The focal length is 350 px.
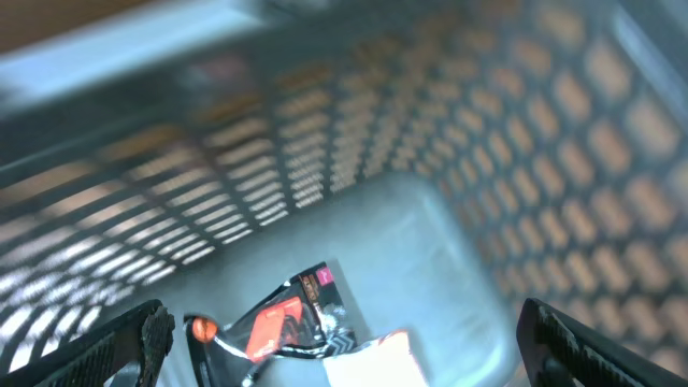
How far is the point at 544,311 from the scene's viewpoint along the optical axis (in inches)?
3.25

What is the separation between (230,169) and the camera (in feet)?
0.653

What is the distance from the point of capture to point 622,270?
20.5 centimetres

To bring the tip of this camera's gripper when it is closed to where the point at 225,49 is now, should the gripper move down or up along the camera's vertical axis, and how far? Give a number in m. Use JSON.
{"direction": "up", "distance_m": 0.086}

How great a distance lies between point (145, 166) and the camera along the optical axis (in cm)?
16.1

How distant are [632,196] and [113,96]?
0.782ft

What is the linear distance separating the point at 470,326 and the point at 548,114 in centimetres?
22.7

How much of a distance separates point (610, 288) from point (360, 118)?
193mm

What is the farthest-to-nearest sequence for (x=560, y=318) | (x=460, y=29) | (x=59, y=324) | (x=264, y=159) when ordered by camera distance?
(x=59, y=324)
(x=264, y=159)
(x=460, y=29)
(x=560, y=318)

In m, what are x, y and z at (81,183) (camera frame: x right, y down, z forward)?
(-0.114, -0.005, 0.149)

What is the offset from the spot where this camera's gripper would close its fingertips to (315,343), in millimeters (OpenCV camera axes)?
(-25, 98, 213)

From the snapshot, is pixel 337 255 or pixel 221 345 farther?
pixel 337 255

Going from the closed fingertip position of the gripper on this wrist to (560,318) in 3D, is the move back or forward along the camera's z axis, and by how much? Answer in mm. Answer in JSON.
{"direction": "back", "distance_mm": 18}

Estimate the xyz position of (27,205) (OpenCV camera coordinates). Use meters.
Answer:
(-0.134, 0.005, 0.146)

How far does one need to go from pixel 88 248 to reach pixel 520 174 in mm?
271

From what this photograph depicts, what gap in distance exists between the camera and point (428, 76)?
218 mm

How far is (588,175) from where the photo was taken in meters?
0.191

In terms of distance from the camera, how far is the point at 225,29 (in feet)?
0.393

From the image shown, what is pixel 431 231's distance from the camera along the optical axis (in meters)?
0.357

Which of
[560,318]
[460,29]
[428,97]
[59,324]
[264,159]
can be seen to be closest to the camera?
[560,318]

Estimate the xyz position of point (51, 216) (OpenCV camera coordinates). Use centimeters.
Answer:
(-13.5, 1.0, 15.8)

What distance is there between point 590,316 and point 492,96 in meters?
0.174

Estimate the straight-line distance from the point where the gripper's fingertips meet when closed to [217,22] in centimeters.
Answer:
10.4

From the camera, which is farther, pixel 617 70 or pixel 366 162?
pixel 366 162

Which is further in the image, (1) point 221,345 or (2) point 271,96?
(1) point 221,345

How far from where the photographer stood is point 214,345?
0.283m

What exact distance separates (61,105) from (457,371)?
0.351 meters
